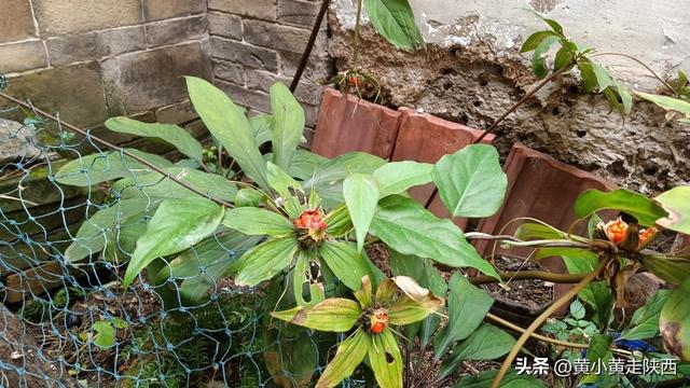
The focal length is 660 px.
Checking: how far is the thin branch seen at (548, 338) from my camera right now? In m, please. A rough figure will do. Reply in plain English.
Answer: Seen from the camera, the thin branch seen at (548, 338) lies at a depth of 0.79 m.
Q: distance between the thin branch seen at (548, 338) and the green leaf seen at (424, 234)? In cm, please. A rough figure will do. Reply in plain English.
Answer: The direct distance between the thin branch seen at (548, 338) and the green leaf seen at (424, 234) works out to 23 cm.
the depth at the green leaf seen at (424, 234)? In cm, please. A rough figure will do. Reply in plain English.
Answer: The distance between the lens and the green leaf seen at (424, 234) is 69 cm.
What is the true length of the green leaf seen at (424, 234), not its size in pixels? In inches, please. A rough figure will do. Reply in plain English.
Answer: Physically, the green leaf seen at (424, 234) is about 6 in in length.
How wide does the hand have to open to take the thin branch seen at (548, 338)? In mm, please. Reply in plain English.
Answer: A grasp on the thin branch seen at (548, 338) requires a jaw opening of about 6 mm.
